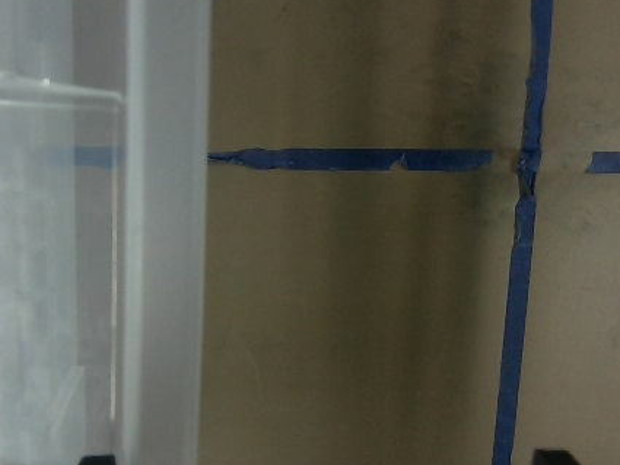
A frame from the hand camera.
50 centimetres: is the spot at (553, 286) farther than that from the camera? no
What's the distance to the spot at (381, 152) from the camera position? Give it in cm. Maybe 31 centimetres.
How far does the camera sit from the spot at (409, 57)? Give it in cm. It's 30 centimetres away.
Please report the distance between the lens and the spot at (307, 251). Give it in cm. That's 32 centimetres.
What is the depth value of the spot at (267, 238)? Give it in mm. Depth: 316 millimetres.
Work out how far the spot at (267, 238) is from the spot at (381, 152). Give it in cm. I get 7 centimetres.
